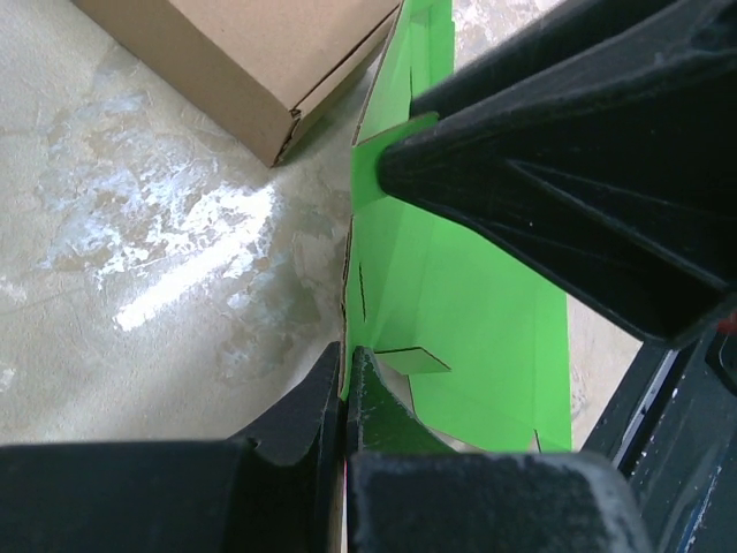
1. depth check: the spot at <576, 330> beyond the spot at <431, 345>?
Yes
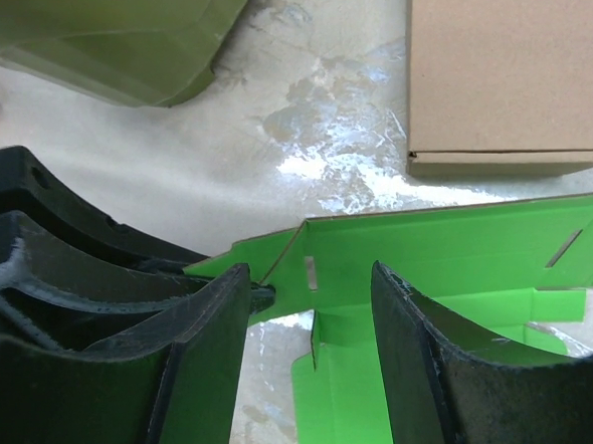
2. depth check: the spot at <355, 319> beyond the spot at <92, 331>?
Yes
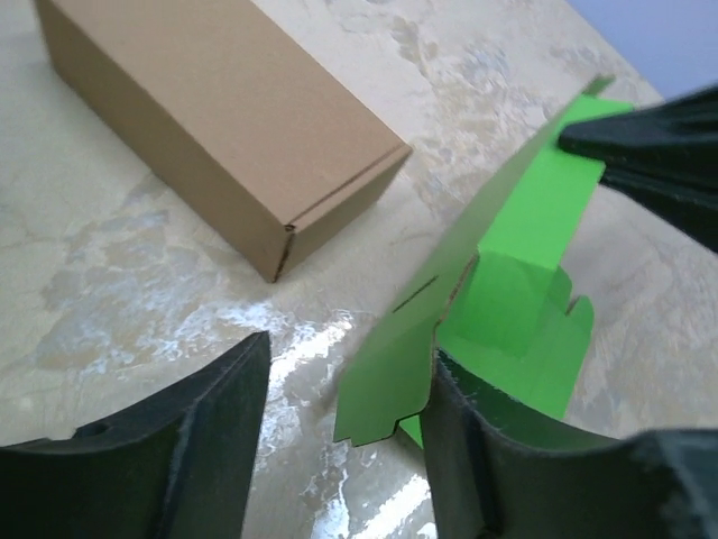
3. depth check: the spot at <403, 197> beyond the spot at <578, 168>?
Yes
